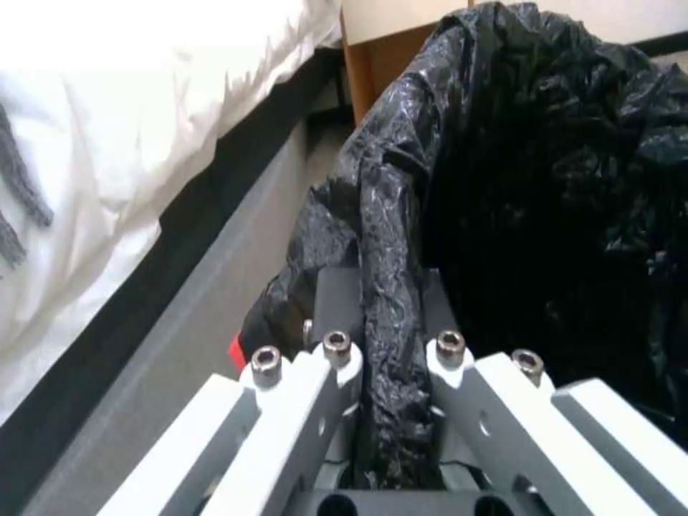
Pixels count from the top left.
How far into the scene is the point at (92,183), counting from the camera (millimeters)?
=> 349 mm.
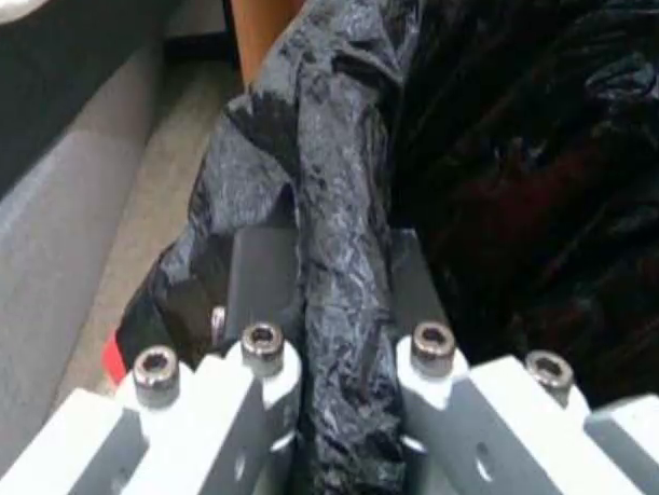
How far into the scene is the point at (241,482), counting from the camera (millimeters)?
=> 84 mm.
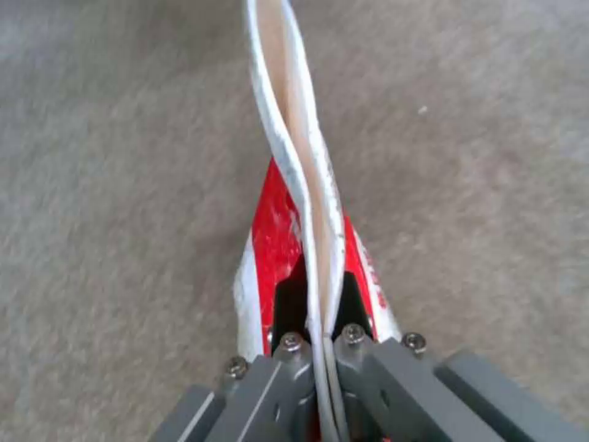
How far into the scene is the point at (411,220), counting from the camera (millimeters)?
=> 192 mm.
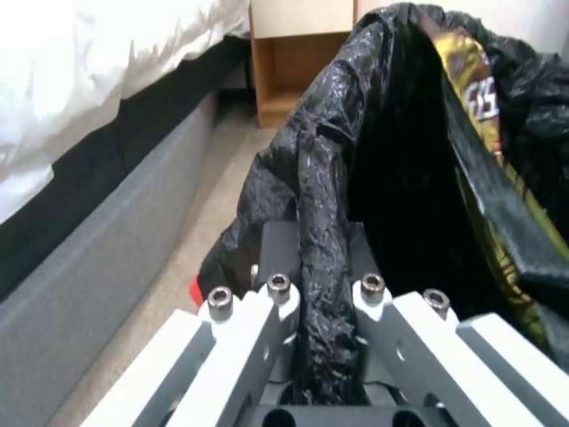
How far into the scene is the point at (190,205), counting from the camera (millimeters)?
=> 858 mm.
